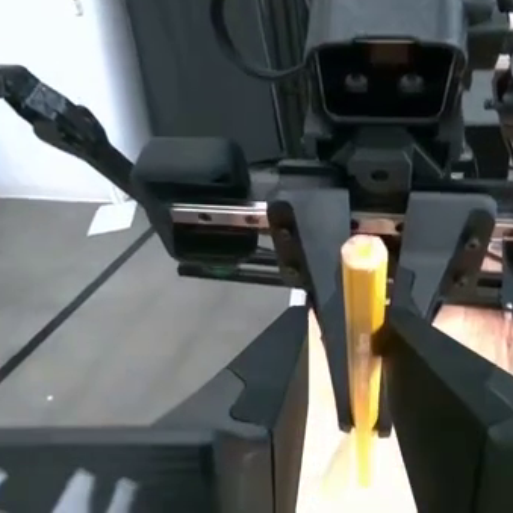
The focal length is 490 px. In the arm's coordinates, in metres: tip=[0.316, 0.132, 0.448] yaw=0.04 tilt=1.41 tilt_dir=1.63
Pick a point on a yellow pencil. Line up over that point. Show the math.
Yellow pencil: pixel (363, 248)
Going straight down, the gripper lands at: (354, 358)
Offset right in the image ≈ 0.004 m
Offset up in the image ≈ -0.005 m (measured parallel to the ground, though from here the point appears above the landing spot)
Image right, in the arm's axes = (cos(yaw), sin(yaw)) = (cos(0.04), sin(0.04)) = (0.999, 0.040)
Image up, in the arm's axes = (-sin(yaw), cos(yaw)) = (-0.040, 0.999)
Move = offset right · image right + offset up · image up = 0.004 · (0.999, 0.040) + (-0.005) · (-0.040, 0.999) = (0.004, -0.005) m
Target = tip + move = (0.316, 0.132) + (0.004, -0.005) = (0.320, 0.127) m
Length of the move = √(0.004² + (-0.005)²) = 0.006 m
Lined up before moving (within 0.02 m)? 0.006 < 0.02, so yes
